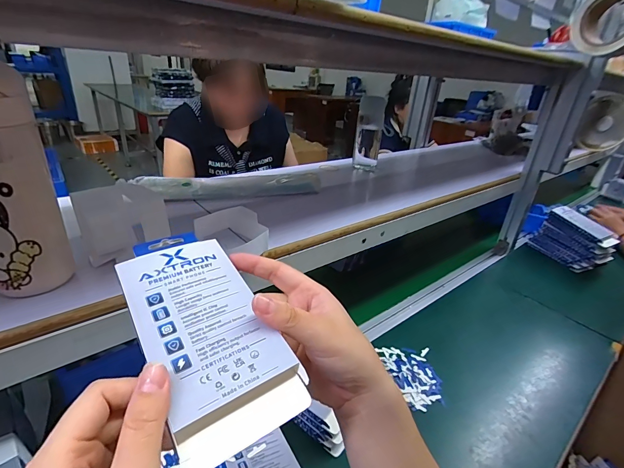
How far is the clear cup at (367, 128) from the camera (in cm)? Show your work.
Endpoints: (373, 95), (363, 169)
Physical size ~ 17.3 cm
Apparent size = sqrt((373 - 363)**2 + (169 - 95)**2) = 75 px
Focal length ~ 340 px
Depth = focal length * physical size / apparent size = 340 * 17.3 / 75 = 78.4 cm
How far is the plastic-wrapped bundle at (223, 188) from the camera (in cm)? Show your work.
Endpoints: (127, 183), (318, 177)
Physical size ~ 33.5 cm
Apparent size = sqrt((318 - 127)**2 + (183 - 177)**2) = 191 px
Depth = focal length * physical size / apparent size = 340 * 33.5 / 191 = 59.6 cm
